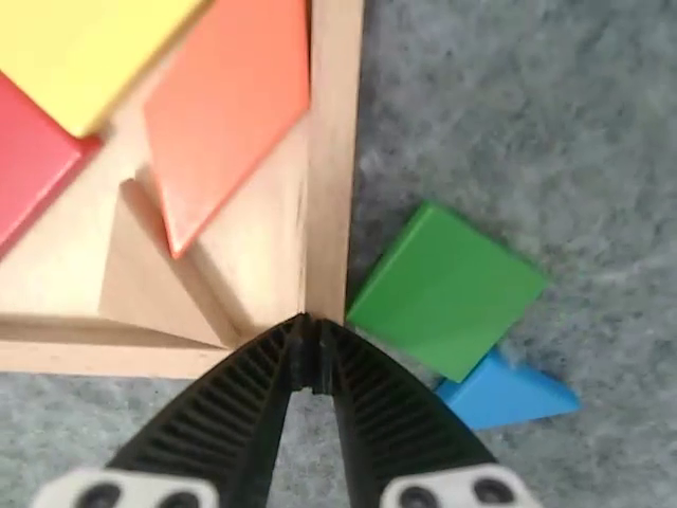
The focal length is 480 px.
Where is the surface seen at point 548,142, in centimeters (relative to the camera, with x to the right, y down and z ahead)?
(4.6, -2.6, 11.0)

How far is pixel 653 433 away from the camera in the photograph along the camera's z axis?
0.143 m

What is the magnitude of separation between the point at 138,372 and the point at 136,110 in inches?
2.61

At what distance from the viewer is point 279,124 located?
0.329ft

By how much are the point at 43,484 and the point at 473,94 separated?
0.173 meters

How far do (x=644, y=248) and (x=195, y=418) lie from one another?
0.111 m

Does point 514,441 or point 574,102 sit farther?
point 514,441

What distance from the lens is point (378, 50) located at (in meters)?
0.103

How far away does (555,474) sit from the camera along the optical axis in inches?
5.88

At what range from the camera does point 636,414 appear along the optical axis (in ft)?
0.460

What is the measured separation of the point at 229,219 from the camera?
117 millimetres

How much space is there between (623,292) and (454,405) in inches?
2.09

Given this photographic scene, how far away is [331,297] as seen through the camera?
117mm

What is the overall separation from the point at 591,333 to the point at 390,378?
6.4 cm

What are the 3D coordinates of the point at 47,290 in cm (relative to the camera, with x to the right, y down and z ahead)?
(-7.8, 0.9, 12.4)

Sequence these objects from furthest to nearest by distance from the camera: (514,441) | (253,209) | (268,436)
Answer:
(514,441) → (253,209) → (268,436)

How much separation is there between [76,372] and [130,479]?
0.066 meters

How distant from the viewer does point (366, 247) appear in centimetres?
12.0

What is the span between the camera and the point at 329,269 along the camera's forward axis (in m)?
0.114

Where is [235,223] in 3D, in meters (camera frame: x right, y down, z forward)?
(-0.028, -0.008, 0.118)

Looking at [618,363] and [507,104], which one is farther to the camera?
[618,363]

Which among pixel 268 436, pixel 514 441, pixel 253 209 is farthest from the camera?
pixel 514 441

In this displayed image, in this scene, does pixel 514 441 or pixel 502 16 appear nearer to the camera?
pixel 502 16
